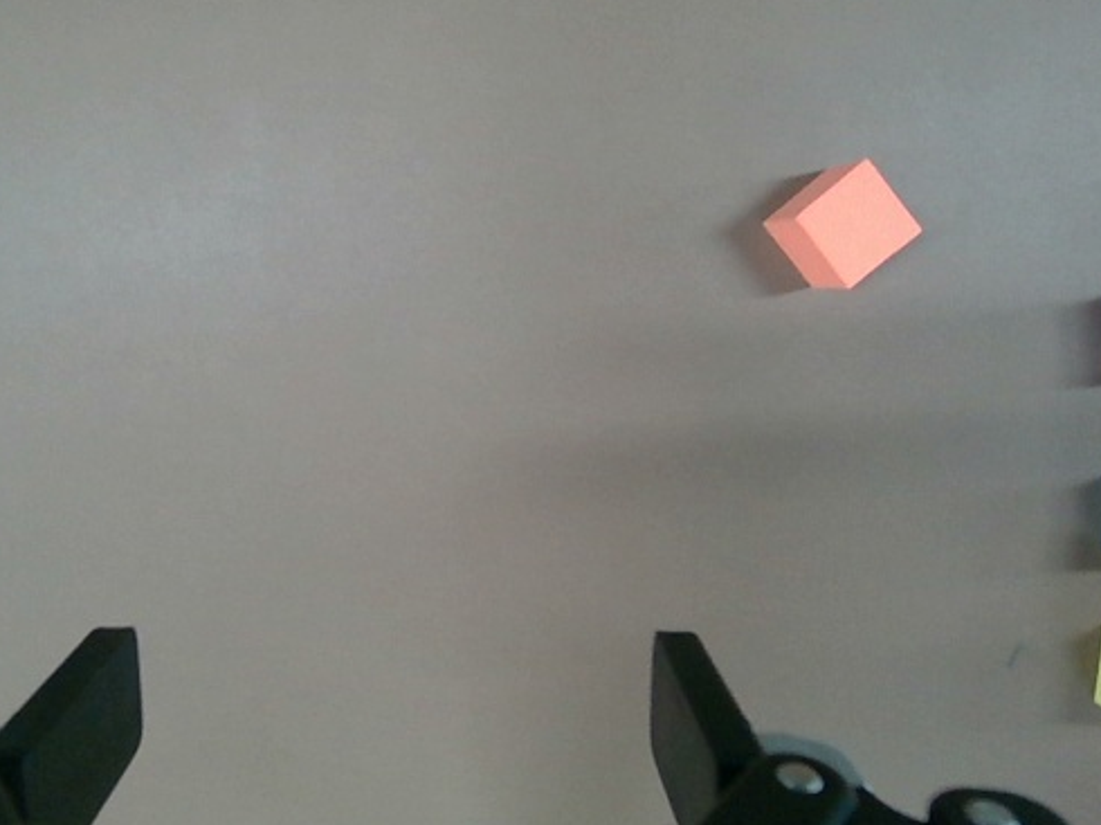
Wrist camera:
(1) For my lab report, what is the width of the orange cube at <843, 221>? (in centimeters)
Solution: ~8 cm
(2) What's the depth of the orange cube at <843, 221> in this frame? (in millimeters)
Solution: ~562 mm
